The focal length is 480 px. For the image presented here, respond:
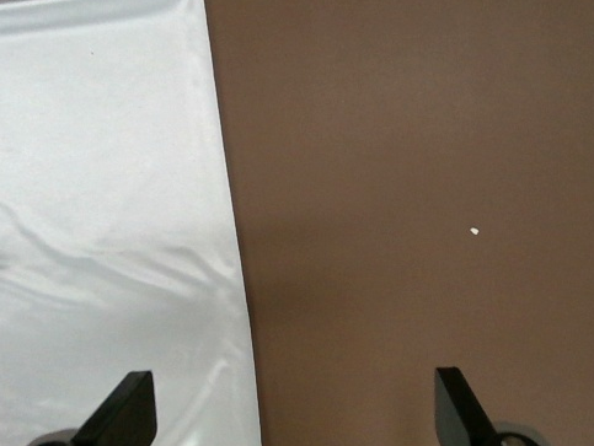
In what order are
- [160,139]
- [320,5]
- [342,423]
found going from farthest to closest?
[342,423] → [160,139] → [320,5]

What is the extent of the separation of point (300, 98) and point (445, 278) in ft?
0.971

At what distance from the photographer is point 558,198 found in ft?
1.911

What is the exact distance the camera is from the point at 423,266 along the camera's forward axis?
610 millimetres

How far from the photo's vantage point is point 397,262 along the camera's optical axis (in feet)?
2.009

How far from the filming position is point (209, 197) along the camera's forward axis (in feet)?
2.028

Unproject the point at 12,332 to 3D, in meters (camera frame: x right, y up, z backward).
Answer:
(-0.382, -0.147, -0.668)

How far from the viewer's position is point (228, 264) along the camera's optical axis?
62.9 centimetres

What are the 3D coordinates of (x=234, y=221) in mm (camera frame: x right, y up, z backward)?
(-80, 2, -620)

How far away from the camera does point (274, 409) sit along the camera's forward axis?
0.657 meters

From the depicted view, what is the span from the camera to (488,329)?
2.020ft

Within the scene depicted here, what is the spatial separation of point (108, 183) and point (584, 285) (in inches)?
24.86

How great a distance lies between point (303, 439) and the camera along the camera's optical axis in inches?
26.02

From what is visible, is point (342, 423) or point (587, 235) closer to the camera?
point (587, 235)

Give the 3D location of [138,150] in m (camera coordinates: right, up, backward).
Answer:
(-0.202, 0.093, -0.618)

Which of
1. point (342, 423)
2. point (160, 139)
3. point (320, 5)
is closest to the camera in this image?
point (320, 5)

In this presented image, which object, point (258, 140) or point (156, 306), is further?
point (156, 306)

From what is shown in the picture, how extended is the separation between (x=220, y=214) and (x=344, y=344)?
0.777ft

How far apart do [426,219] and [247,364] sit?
30.4 cm

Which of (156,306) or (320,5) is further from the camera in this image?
(156,306)

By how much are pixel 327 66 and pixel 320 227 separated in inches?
7.98

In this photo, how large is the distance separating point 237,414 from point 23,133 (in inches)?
18.27

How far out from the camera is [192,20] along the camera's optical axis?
0.585 m
